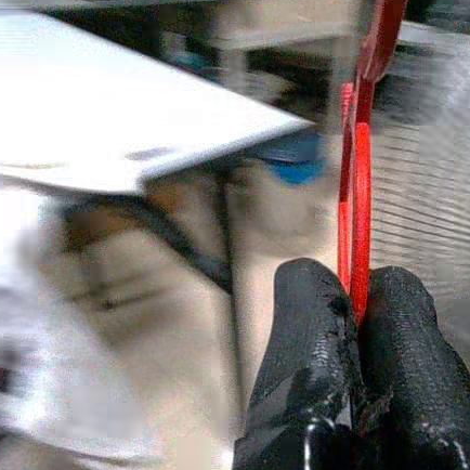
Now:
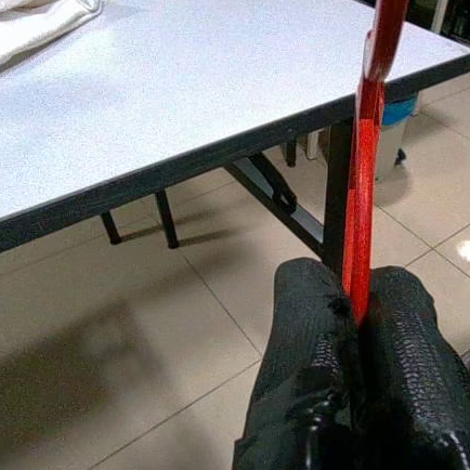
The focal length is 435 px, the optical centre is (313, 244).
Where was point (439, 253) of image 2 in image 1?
hidden
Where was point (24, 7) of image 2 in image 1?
out of view
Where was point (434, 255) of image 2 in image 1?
hidden
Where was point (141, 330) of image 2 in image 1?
hidden
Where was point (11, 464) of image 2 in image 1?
out of view
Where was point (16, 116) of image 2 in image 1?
out of view
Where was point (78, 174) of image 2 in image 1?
out of view
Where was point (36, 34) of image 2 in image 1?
out of view
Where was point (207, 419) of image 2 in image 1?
out of view
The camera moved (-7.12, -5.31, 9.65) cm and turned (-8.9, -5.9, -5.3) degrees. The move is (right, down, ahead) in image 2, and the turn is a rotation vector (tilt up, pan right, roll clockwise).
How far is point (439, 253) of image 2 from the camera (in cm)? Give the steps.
Match in image 1: hidden, so can't triangulate
Depth: about 115.9 cm
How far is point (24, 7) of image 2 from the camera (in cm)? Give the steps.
Match in image 1: out of view, so can't triangulate
Depth: about 32.3 cm
